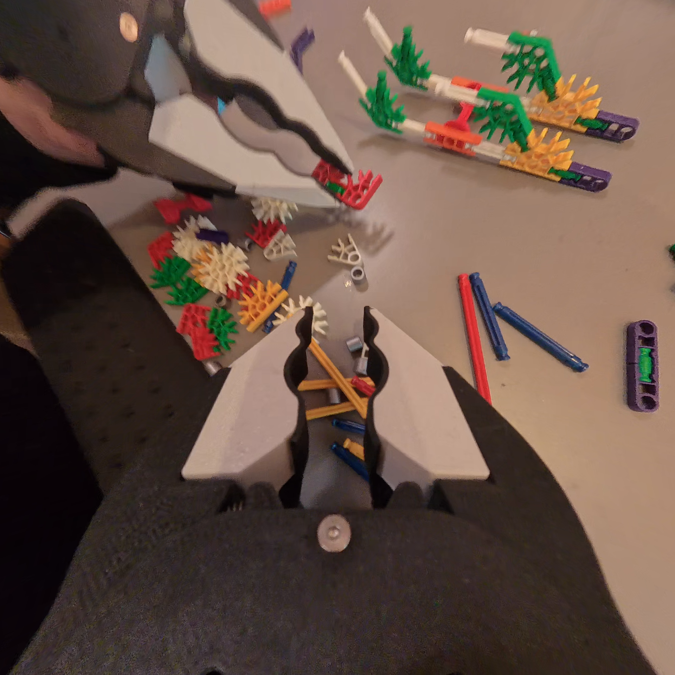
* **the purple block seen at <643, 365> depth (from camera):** 143 millimetres.
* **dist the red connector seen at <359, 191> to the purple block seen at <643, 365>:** 177 millimetres.
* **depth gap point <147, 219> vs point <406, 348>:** 150 millimetres.
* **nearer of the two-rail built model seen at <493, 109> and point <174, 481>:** Point <174, 481>.
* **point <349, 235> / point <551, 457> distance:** 176 millimetres.
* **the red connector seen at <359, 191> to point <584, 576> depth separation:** 126 millimetres.
